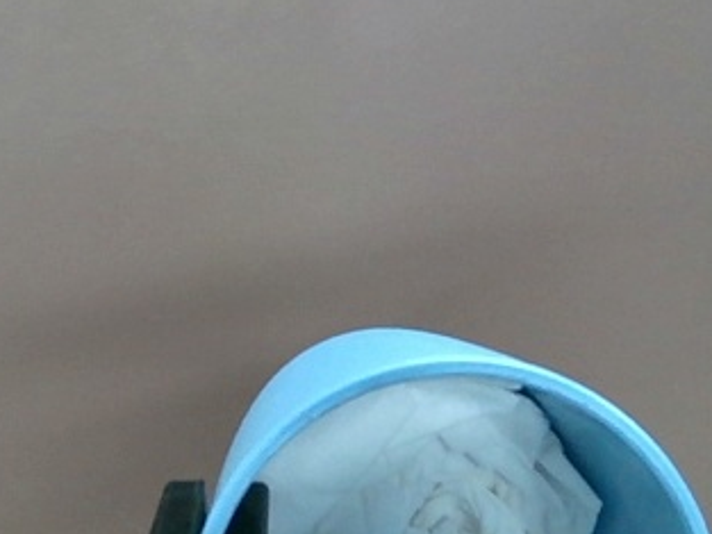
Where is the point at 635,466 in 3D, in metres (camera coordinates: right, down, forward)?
(0.048, 0.034, 0.160)

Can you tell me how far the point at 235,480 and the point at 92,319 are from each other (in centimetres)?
32.8

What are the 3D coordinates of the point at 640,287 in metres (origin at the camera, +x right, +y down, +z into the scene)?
(0.147, 0.010, 0.480)

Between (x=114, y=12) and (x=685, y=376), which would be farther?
(x=685, y=376)

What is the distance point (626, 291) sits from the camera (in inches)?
18.88

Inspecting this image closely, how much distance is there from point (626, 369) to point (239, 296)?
208mm

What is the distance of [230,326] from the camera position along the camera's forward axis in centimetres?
45.3

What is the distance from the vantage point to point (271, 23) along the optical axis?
0.431 metres

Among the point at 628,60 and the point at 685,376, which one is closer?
the point at 628,60

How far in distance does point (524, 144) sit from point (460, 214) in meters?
0.048

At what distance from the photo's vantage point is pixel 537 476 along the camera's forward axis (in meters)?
0.175

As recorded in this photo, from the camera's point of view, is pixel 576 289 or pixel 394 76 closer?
pixel 394 76

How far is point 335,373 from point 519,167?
12.91 inches

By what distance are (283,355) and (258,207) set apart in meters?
0.078

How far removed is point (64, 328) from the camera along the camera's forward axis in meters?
0.442

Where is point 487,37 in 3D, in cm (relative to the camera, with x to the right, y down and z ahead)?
(6.6, -11.6, 44.7)

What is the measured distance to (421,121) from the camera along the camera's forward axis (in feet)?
1.474

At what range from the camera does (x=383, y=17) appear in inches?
17.23

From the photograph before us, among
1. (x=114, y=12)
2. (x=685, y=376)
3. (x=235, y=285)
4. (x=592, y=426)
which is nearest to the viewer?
(x=592, y=426)

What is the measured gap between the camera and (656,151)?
469 millimetres

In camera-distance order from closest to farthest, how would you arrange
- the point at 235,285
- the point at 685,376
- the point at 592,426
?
1. the point at 592,426
2. the point at 235,285
3. the point at 685,376

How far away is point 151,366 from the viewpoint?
1.480ft

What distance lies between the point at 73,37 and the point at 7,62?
1.38 inches
